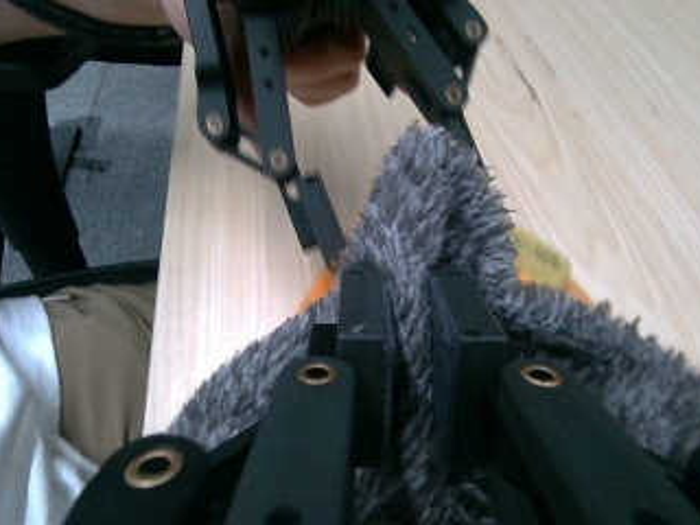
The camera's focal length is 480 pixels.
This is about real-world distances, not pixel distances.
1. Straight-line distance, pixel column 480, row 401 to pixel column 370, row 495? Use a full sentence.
The 3D distance between pixel column 480, row 401 and pixel column 370, row 495 comes to 1.0 inches.
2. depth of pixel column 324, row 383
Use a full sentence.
The distance between the lens and pixel column 324, row 383 is 2.5 inches.
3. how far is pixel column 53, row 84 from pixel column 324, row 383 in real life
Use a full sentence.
The Euclidean distance from pixel column 324, row 383 to pixel column 53, row 84 measures 13.5 inches.
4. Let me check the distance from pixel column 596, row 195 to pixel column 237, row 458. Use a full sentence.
Pixel column 596, row 195 and pixel column 237, row 458 sit about 11.5 inches from each other.
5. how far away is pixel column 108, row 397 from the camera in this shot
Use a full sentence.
Pixel column 108, row 397 sits 12.1 inches from the camera.
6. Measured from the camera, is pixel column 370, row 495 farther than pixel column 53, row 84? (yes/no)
no
